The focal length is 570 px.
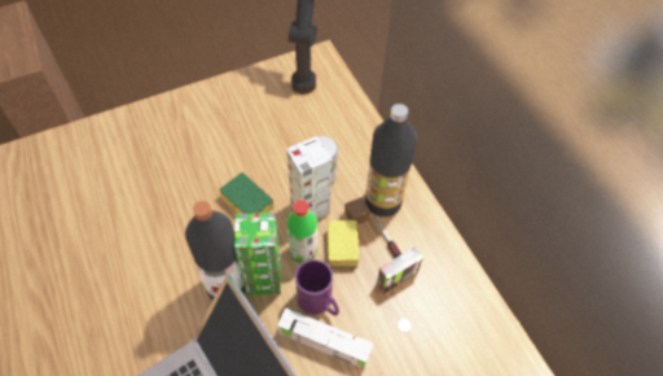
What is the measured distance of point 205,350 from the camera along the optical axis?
1088 millimetres

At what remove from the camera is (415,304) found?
1187mm

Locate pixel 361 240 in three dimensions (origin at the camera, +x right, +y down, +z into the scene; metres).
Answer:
(0.066, 0.116, 1.268)

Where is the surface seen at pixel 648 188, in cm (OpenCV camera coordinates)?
(53.9, 0.1, 101.3)

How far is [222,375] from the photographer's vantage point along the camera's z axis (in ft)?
3.47

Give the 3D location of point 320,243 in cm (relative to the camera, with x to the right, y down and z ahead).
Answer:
(-2.5, 12.2, 126.1)

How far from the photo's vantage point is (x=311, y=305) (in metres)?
1.13

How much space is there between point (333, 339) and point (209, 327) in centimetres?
24.0

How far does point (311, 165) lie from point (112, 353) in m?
0.55

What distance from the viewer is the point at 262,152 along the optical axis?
1.40 m

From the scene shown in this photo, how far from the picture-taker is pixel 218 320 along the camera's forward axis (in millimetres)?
1044

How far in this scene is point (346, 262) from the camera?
3.960 feet

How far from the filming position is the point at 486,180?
59.02 inches

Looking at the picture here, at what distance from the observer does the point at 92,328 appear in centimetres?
113.6
